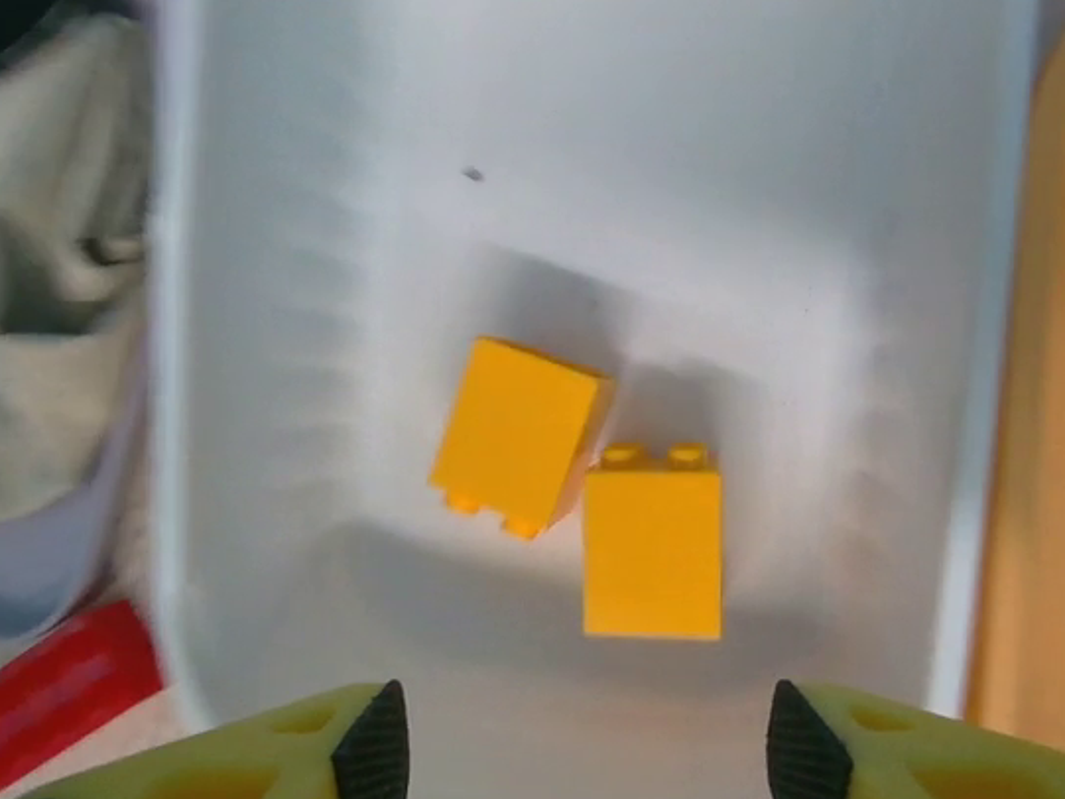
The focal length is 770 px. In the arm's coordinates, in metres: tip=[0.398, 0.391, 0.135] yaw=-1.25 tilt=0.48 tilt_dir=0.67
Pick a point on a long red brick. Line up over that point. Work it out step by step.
Long red brick: at (52, 695)
Going straight down, the gripper lands at: (649, 581)
Offset right in the picture ~ -0.180 m
Offset up in the picture ~ -0.043 m
Picture right, in the arm's axes = (cos(yaw), sin(yaw)) = (cos(-1.25), sin(-1.25)) = (0.315, -0.949)
Picture up, in the arm's axes = (-sin(yaw), cos(yaw)) = (0.949, 0.315)
Move = offset right * picture right + offset up * picture up = -0.180 * (0.315, -0.949) + (-0.043) * (0.949, 0.315) = (-0.098, 0.157) m
New position = tip + move = (0.398, 0.391) + (-0.098, 0.157) = (0.300, 0.548) m
Length of the move = sqrt((-0.098)**2 + 0.157**2) = 0.185 m
Lined up before the move (within 0.02 m)? 0.185 >= 0.02, so no
